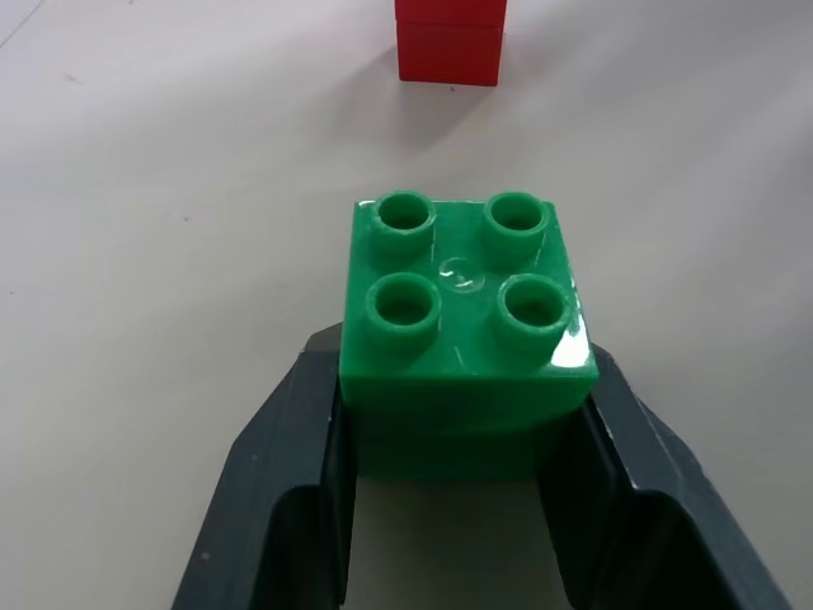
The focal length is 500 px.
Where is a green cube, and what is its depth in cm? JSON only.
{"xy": [466, 362], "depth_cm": 6.4}
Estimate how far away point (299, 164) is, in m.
0.14
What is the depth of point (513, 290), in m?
0.07
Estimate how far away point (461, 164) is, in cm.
13.5
